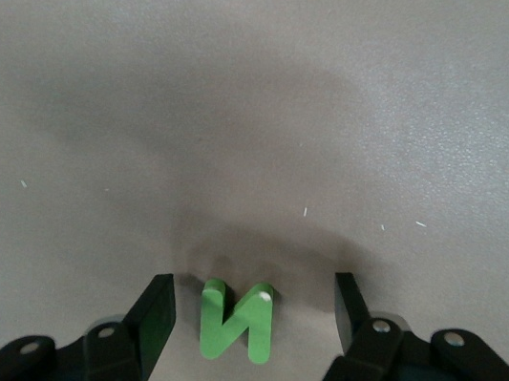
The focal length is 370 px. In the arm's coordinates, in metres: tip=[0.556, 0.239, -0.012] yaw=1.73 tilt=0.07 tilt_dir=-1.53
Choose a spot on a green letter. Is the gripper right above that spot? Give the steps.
Green letter: at (251, 314)
Where the gripper would land: (254, 287)
Offset right in the picture ≈ 0.001 m
Offset up in the picture ≈ -0.004 m
Picture right, in the arm's axes = (cos(yaw), sin(yaw)) = (cos(1.73), sin(1.73)) = (-0.159, 0.987)
Picture up, in the arm's axes = (-sin(yaw), cos(yaw)) = (-0.987, -0.159)
Move = offset right * picture right + offset up * picture up = 0.001 * (-0.159, 0.987) + (-0.004) * (-0.987, -0.159) = (0.004, 0.002) m
Goal = tip + move = (0.556, 0.239) + (0.004, 0.002) = (0.560, 0.241) m
Distance to move = sqrt(0.004^2 + 0.002^2) = 0.004 m
Lined up (within 0.02 m)? 0.004 < 0.02, so yes
